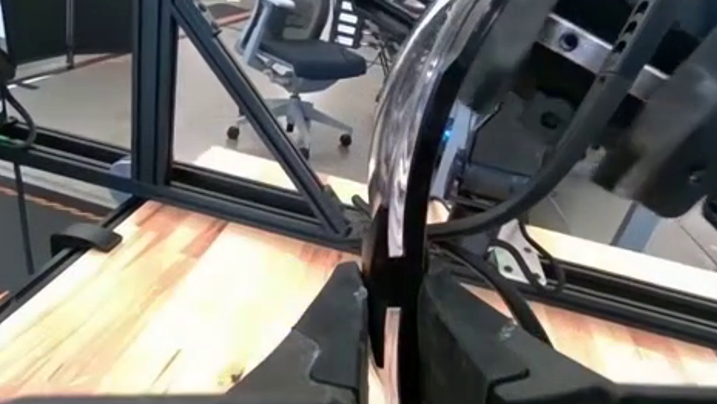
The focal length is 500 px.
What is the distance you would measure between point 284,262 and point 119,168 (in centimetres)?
22.1

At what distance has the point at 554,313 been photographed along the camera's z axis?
53.1 centimetres

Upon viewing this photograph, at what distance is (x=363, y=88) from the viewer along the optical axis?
343.0 centimetres

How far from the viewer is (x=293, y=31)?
2.54m

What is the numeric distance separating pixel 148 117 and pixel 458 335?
51.4 centimetres

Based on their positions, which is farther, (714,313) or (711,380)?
(714,313)

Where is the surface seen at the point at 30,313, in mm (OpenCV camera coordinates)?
(-256, 87, 373)

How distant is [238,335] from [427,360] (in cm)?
34.9

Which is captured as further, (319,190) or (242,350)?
(319,190)

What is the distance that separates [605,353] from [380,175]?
480 millimetres

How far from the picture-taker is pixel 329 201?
53.3cm

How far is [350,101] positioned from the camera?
338.3 centimetres

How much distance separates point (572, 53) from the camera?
0.17 meters

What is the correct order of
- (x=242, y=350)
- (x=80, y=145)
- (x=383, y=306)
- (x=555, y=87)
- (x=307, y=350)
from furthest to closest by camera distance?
(x=80, y=145) → (x=242, y=350) → (x=555, y=87) → (x=383, y=306) → (x=307, y=350)

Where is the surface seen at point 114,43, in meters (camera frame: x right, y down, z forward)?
(-1.623, -1.052, 3.236)

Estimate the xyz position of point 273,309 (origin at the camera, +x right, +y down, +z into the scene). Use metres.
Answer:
(-0.076, 0.095, 0.441)

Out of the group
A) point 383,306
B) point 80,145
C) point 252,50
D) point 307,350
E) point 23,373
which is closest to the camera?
point 307,350

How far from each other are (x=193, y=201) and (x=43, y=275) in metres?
0.17

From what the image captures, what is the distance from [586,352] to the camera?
484mm

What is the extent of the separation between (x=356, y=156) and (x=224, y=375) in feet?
7.94

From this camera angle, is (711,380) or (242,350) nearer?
(242,350)

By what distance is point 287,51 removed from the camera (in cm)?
245.7

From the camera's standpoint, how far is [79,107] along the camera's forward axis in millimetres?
2576
